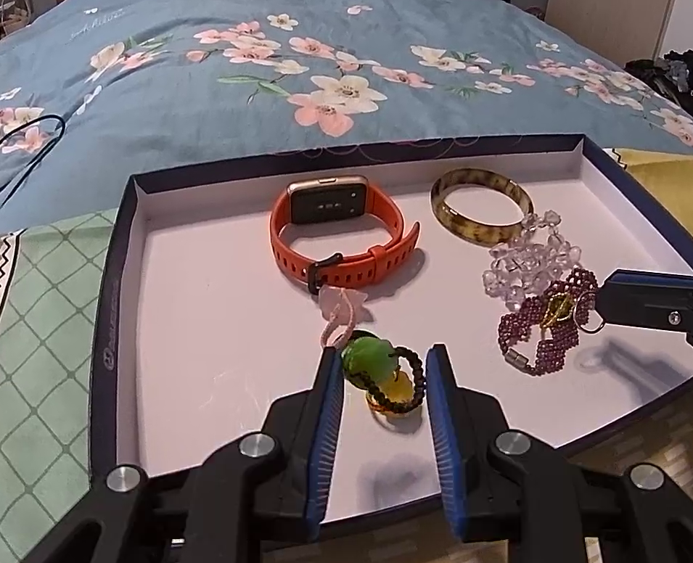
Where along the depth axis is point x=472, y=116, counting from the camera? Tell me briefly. Around 50.4 cm.
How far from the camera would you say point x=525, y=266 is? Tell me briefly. Depth: 21.5 cm.
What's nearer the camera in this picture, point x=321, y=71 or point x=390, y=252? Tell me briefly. Point x=390, y=252, I think.
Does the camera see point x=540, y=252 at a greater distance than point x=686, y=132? no
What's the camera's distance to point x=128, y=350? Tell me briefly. Roughly 17.5 cm.
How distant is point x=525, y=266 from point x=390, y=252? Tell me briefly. About 7.2 cm apart.
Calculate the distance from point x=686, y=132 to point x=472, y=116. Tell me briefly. I'd say 44.9 cm.
